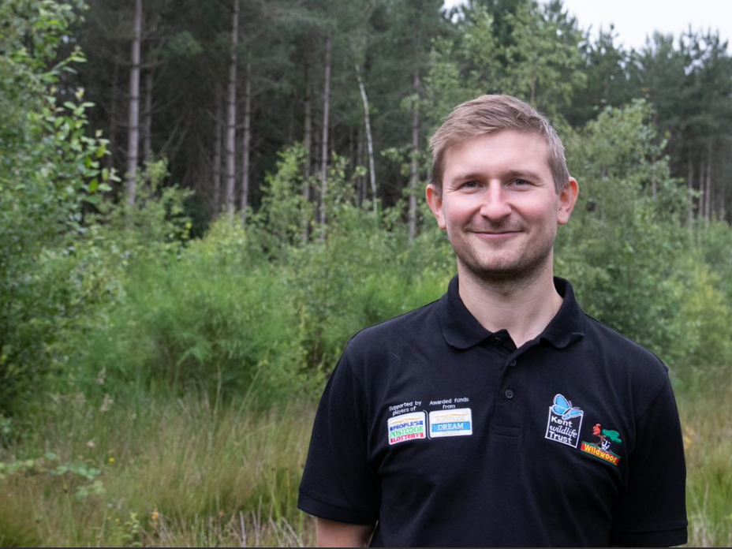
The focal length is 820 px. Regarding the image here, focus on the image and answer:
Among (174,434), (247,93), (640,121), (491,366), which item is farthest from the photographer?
(247,93)

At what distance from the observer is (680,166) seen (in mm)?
58401

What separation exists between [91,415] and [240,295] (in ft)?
6.97

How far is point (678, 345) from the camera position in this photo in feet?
43.7

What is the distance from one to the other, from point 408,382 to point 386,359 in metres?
0.10

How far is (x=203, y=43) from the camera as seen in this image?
2984cm

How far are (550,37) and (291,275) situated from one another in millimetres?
6161

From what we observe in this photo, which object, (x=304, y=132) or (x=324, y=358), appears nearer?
(x=324, y=358)

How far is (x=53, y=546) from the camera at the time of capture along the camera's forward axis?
15.0 feet

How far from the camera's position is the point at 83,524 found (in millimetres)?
5066

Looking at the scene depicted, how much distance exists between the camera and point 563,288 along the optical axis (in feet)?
7.09

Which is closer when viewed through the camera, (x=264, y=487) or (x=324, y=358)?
(x=264, y=487)

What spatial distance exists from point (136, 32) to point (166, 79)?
1103cm

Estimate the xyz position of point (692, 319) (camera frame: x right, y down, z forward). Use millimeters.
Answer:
(6794, 926, 17124)

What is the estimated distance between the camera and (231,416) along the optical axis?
7184 mm

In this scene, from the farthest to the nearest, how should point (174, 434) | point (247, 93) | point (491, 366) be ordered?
point (247, 93), point (174, 434), point (491, 366)

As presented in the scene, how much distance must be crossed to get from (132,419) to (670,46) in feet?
171

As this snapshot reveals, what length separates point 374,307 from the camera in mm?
9923

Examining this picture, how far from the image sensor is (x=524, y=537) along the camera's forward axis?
1.77 metres

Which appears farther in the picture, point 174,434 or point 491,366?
point 174,434

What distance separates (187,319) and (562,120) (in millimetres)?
8007

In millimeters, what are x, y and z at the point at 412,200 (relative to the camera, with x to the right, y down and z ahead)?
(1637, -2616, 29168)

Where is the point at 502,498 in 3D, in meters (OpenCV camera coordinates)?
(0.30, 0.49, 1.79)
